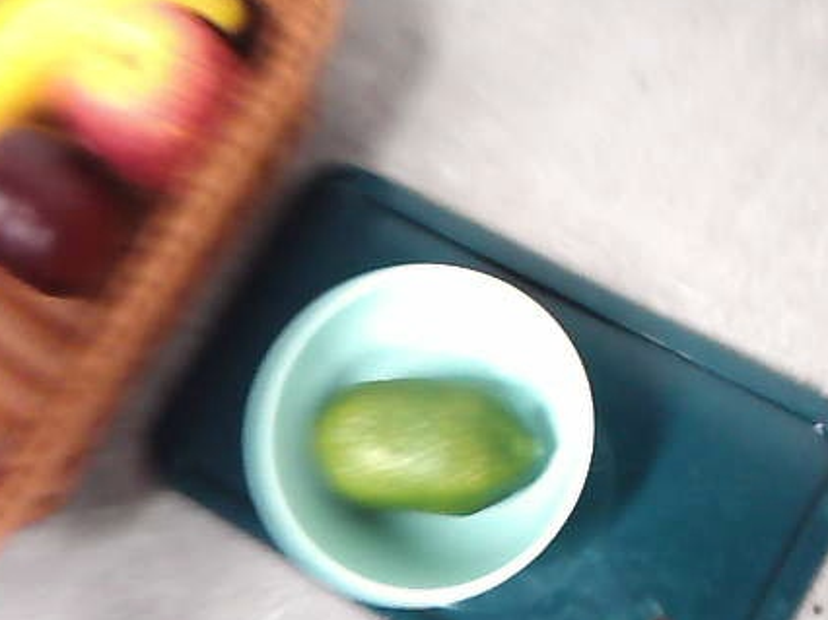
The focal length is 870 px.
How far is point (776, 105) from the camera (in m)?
0.37
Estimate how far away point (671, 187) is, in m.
0.37
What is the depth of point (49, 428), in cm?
31.9
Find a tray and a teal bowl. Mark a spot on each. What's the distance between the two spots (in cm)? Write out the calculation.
Tray: at (727, 473), depth ≈ 34.2 cm
Teal bowl: at (405, 321), depth ≈ 33.3 cm
Offset in the image plane ≈ 13.8 cm
Depth offset = 34.2 - 33.3 = 0.9 cm
Total distance = sqrt(offset in the image plane^2 + depth offset^2) = sqrt(13.8^2 + 0.9^2) = 13.8 cm
